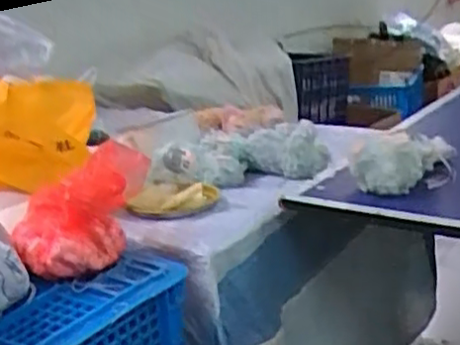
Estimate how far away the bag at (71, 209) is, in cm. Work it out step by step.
Opposite edges: (115, 140), (44, 278)
Real size ≈ 19.1 cm
Size in the image = √((115 - 44)² + (278 - 140)²) = 155 px
Focal length ≈ 690 px
Depth = focal length × real size / size in the image = 690 × 19.1 / 155 = 85.0 cm
